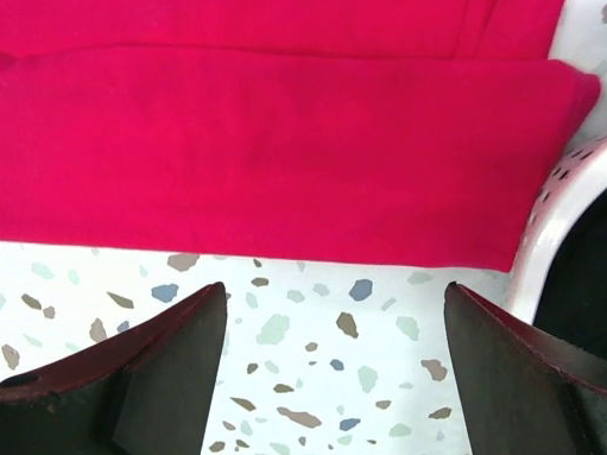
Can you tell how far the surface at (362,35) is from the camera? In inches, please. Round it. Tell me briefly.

Measured from the camera, the surface at (362,35) is 9 inches away.

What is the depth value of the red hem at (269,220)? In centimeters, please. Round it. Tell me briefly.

The range from the camera to the red hem at (269,220) is 26 centimeters.

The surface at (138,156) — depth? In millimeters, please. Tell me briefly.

The distance from the camera to the surface at (138,156) is 260 millimeters.

